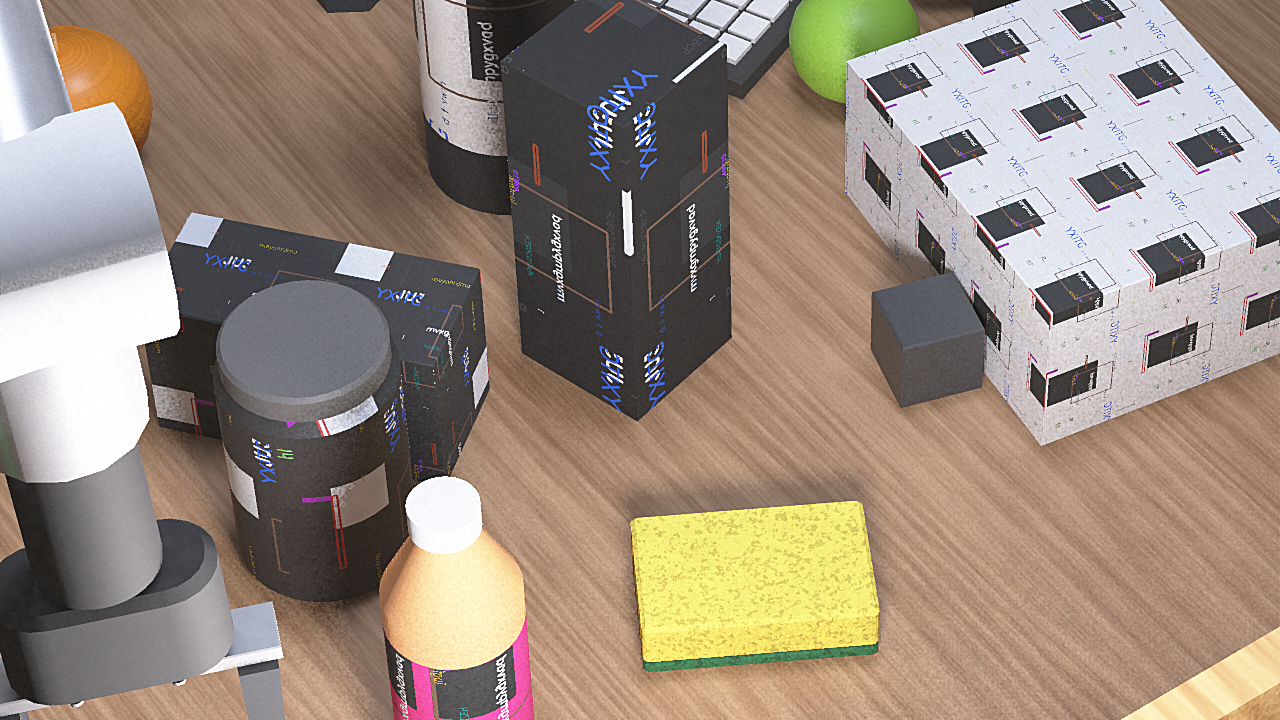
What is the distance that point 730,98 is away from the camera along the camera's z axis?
6.308ft

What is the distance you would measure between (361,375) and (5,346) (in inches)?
20.45

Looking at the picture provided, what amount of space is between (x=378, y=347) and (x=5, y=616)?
0.435 metres

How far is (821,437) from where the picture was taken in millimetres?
1757

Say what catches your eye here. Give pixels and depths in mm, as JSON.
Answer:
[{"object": "sponge", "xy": [754, 586], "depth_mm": 1656}, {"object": "cube", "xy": [927, 339], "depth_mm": 1742}]

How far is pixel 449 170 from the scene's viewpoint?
6.111 feet

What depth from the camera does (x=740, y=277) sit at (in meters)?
1.832

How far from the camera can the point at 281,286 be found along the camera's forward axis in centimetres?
164.7

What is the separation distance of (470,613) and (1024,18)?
0.479 metres

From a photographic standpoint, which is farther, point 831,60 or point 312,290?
point 831,60

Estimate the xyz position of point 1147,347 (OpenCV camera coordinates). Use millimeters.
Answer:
(234, -6, 1735)

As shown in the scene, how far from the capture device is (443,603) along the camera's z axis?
4.981 feet

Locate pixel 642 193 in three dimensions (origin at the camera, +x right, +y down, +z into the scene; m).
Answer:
(0.001, -0.074, 1.671)

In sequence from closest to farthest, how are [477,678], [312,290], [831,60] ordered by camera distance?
[477,678] → [312,290] → [831,60]

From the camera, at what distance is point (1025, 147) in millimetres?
1762

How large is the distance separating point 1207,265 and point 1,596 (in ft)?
2.285

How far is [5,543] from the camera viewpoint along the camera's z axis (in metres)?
1.726

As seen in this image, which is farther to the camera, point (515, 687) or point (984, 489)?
point (984, 489)
